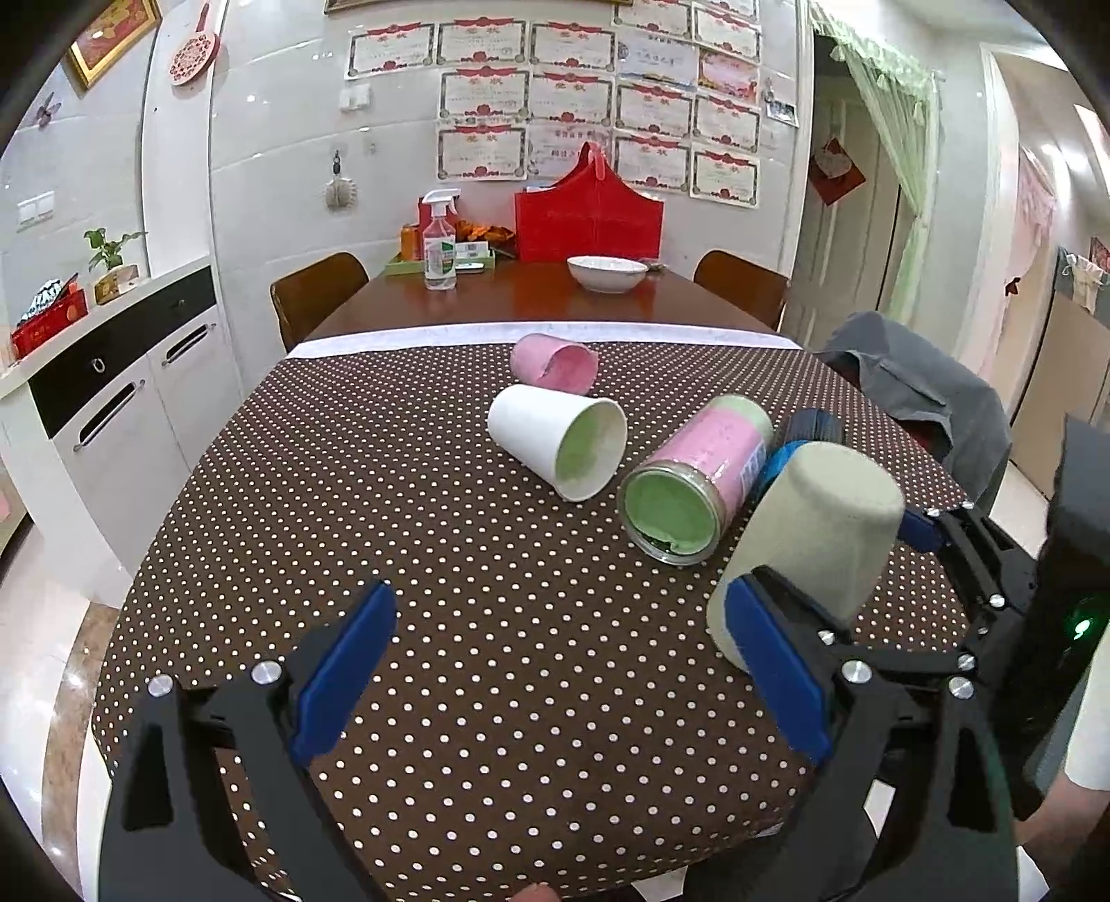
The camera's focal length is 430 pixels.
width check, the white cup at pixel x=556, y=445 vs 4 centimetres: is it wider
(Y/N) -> Y
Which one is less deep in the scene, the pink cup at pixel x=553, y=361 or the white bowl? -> the pink cup
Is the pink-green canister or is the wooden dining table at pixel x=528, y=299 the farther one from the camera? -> the wooden dining table
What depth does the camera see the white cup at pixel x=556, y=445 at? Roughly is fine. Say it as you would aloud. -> twenty-seven centimetres
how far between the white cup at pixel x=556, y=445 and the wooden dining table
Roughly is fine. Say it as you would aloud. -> fifty-six centimetres
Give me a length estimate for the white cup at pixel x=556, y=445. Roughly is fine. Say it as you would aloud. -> ten centimetres
